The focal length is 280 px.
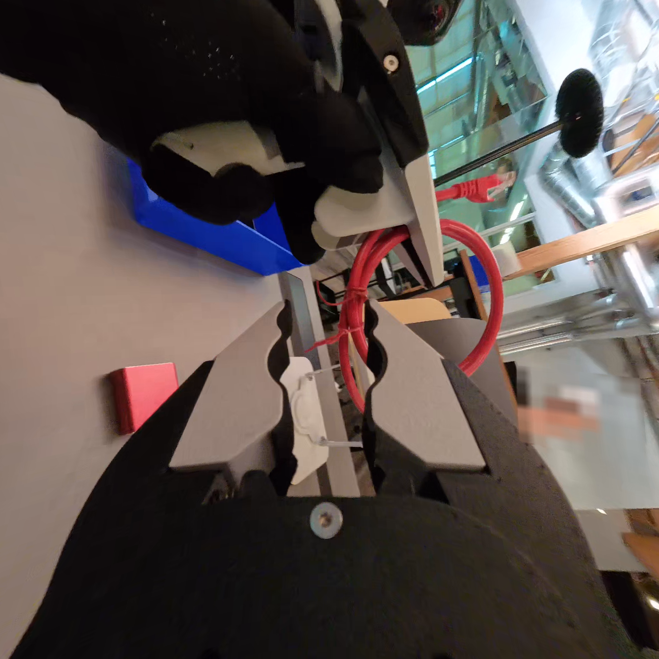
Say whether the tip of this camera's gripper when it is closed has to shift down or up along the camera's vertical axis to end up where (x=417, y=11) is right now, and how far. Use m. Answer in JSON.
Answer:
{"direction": "up", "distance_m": 0.165}

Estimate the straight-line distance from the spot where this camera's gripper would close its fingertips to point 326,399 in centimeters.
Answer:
55.9

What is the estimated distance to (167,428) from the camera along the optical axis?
70 millimetres

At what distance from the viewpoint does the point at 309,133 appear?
116mm

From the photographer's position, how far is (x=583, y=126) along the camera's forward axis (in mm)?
1419

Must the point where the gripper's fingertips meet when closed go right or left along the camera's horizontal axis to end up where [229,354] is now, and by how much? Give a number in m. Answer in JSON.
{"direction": "left", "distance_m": 0.035}

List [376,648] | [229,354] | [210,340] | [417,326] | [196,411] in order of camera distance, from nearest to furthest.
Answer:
[376,648] → [196,411] → [229,354] → [210,340] → [417,326]

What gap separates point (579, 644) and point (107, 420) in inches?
13.21

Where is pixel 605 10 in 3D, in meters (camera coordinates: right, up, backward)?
(2.157, 2.489, -2.159)

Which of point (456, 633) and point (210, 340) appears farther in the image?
point (210, 340)

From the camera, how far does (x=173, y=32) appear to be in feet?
0.317

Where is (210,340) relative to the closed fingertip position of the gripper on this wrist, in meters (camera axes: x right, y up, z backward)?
(-0.174, -0.031, -0.252)

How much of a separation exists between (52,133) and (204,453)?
1.376 ft

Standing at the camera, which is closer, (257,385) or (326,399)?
(257,385)

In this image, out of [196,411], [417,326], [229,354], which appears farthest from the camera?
[417,326]

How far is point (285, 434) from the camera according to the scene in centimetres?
7.2

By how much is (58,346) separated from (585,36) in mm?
4107

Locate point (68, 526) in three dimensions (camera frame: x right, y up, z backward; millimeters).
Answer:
(-207, -157, -220)

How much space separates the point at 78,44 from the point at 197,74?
0.122 ft

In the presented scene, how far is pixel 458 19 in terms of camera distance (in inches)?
159.45

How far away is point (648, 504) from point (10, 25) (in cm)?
559.0

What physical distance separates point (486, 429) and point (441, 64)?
688.0 cm

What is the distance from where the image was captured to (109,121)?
0.117 meters

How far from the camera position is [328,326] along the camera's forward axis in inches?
102.94

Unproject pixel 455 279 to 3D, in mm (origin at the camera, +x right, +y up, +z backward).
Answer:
(760, 304, -1671)

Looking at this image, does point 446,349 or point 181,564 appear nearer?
point 181,564

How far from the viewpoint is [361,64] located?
0.388ft
